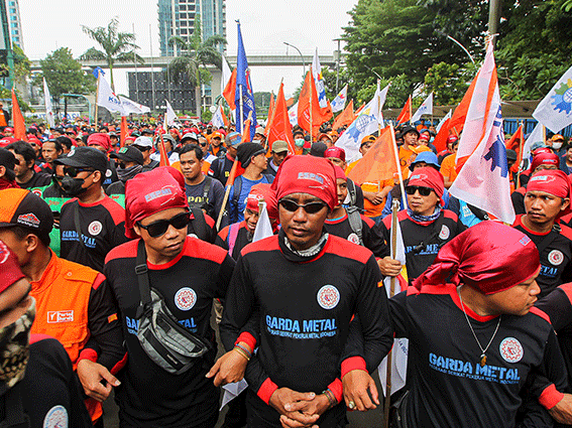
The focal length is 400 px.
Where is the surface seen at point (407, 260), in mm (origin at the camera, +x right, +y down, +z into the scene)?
(1179, 453, 3975)

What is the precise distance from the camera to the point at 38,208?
88.0 inches

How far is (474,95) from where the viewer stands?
3.40m

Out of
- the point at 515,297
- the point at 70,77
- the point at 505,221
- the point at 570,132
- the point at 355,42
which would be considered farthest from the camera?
the point at 70,77

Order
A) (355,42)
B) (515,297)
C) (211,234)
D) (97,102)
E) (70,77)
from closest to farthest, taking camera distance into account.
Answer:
(515,297), (211,234), (97,102), (355,42), (70,77)

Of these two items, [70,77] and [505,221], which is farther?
[70,77]

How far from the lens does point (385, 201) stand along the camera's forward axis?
19.6 ft

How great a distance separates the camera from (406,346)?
295cm

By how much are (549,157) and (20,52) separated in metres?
80.2

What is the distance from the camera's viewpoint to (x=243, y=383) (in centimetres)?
295

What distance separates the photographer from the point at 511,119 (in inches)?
632

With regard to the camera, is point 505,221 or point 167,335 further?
point 505,221

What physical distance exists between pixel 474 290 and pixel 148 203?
183cm

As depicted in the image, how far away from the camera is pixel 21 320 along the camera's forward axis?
1175mm

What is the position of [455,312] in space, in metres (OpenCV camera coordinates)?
(0.90, 0.53, 2.18)

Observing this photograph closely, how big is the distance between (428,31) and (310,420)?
32983mm

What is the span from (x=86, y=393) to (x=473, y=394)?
199cm

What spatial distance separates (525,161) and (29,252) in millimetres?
10202

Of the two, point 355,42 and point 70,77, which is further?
point 70,77

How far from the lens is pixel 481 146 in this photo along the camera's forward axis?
3.12m

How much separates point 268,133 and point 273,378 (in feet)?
22.2

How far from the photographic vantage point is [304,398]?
207 centimetres

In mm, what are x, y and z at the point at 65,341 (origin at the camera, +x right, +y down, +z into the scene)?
(-1258, 729, 2242)
